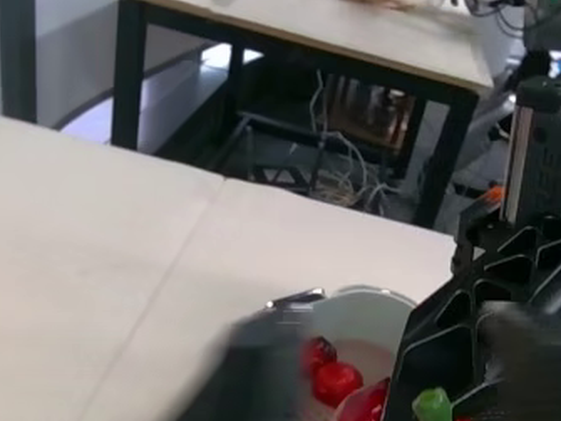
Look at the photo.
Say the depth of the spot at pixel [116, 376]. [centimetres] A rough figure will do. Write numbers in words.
Forty-five centimetres

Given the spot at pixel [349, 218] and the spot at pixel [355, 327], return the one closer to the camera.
The spot at pixel [355, 327]

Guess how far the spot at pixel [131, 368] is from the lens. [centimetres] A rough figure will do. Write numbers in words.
Forty-six centimetres

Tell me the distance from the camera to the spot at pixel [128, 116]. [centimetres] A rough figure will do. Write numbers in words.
One hundred thirty-three centimetres

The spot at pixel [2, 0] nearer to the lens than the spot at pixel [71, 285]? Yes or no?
No

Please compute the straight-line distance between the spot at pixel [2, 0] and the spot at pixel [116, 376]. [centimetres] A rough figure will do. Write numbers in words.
Ninety-two centimetres

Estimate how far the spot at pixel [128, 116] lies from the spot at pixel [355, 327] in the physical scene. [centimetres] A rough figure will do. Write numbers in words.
Ninety-eight centimetres

